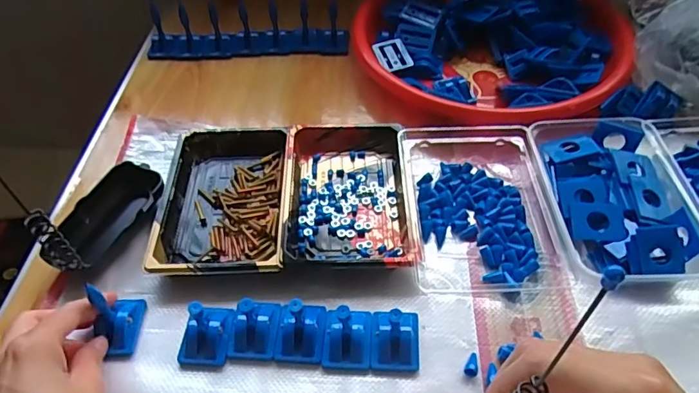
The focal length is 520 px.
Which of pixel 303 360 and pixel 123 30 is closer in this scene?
pixel 303 360

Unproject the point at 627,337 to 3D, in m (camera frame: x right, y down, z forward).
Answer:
(0.201, 0.102, 0.373)

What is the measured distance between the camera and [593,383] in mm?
216

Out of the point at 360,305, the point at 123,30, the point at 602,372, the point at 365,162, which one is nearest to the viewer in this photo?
the point at 602,372

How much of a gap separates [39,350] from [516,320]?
31.9cm

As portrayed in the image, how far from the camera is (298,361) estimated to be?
0.368 metres

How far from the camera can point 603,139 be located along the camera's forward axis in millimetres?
475

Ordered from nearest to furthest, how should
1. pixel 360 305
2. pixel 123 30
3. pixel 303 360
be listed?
pixel 303 360
pixel 360 305
pixel 123 30

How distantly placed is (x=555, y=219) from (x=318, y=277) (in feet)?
0.636

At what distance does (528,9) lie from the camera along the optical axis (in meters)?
0.586

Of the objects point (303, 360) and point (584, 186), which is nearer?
point (303, 360)

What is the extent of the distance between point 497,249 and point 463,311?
0.206ft

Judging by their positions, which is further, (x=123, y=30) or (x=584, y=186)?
(x=123, y=30)

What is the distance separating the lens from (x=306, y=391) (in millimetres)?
354

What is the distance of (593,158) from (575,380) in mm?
290

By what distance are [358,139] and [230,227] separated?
0.503 ft

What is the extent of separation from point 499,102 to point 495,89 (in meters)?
0.017

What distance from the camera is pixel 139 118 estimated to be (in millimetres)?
539

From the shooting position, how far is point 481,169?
490 millimetres

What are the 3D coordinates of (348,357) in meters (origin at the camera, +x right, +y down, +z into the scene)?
(-0.001, 0.114, 0.366)

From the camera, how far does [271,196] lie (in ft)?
1.542

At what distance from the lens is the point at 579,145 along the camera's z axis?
468 mm

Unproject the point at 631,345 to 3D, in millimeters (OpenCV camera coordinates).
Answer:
(202, 107, 370)
